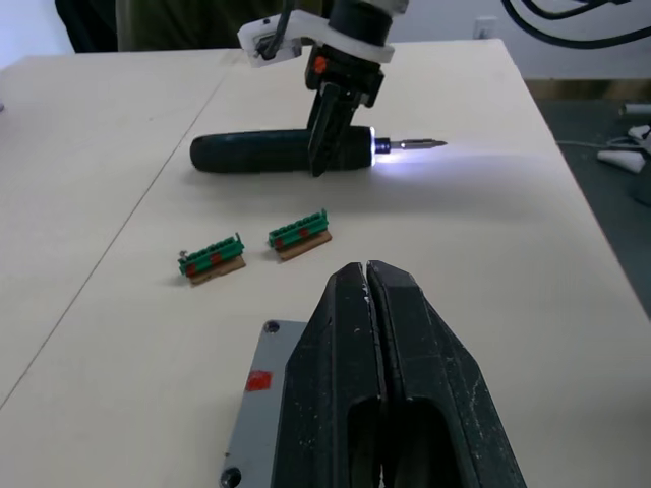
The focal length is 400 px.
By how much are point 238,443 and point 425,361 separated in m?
0.12

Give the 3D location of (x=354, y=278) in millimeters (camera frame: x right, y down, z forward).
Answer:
(5, 7, 76)

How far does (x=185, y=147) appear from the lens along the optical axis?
1.312 ft

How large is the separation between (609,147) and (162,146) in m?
1.46

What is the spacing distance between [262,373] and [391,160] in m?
0.24

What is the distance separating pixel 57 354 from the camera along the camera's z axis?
242 millimetres

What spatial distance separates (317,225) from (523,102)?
0.29 meters

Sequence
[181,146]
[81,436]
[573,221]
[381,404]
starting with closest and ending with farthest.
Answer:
[381,404], [81,436], [573,221], [181,146]

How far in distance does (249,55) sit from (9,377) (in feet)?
0.84

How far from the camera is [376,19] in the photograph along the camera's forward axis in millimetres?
254

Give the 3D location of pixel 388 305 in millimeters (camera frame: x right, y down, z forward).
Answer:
(11, 11, 71)

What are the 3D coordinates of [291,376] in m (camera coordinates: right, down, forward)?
(-0.005, 0.020, 0.060)

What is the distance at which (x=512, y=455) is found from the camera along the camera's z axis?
0.05 meters

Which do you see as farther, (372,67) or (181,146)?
(181,146)

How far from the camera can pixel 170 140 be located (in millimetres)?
414

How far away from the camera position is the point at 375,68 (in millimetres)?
278

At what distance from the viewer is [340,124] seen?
11.90 inches

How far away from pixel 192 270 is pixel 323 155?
13.5cm

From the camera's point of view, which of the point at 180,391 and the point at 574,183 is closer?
the point at 180,391

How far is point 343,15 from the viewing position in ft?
0.83

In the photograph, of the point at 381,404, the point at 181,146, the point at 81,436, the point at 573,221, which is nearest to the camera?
the point at 381,404

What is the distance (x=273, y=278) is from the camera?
0.900 feet

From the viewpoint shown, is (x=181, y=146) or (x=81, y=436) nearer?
(x=81, y=436)
